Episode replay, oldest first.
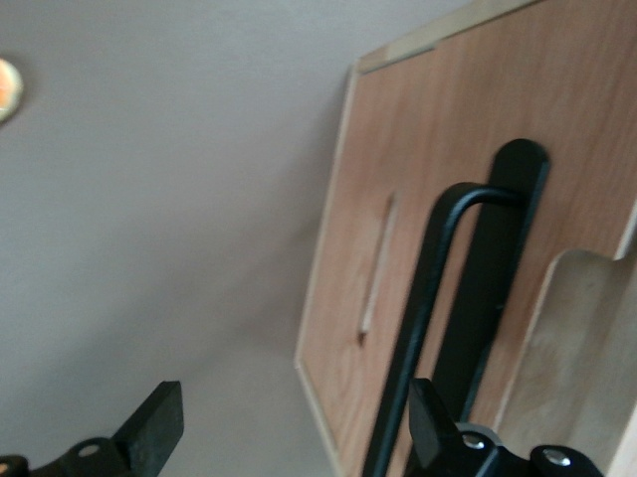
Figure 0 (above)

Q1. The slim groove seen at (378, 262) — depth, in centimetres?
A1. 26

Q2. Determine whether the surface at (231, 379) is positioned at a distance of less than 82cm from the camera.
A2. Yep

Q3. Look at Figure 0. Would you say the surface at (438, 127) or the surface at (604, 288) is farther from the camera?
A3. surface at (438, 127)

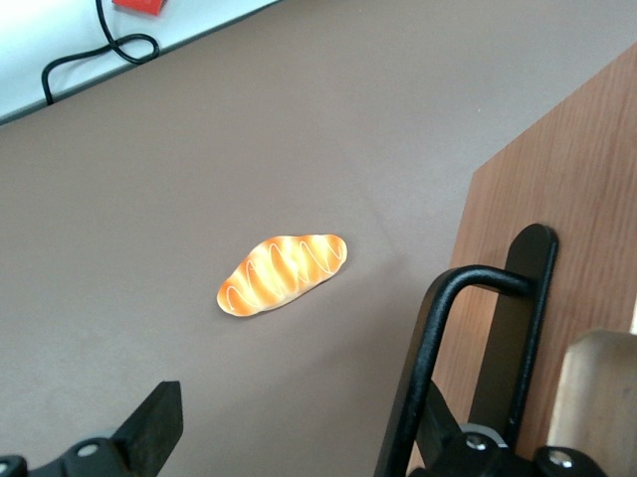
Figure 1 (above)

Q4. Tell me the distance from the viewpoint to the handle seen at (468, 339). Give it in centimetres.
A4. 18

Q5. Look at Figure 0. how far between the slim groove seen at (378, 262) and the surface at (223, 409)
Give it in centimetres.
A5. 29

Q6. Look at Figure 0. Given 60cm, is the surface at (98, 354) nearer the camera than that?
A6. Yep

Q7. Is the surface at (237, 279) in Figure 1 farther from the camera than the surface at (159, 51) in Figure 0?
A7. Yep

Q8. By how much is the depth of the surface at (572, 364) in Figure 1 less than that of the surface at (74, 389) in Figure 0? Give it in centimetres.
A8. 26

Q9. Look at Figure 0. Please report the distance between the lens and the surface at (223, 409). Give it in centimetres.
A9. 43

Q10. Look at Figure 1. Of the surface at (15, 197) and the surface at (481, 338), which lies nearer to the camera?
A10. surface at (481, 338)

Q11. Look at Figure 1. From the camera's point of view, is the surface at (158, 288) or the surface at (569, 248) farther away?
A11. surface at (158, 288)

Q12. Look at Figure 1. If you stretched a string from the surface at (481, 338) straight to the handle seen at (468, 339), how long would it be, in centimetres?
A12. 1

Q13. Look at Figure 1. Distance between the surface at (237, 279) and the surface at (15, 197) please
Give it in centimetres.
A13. 26

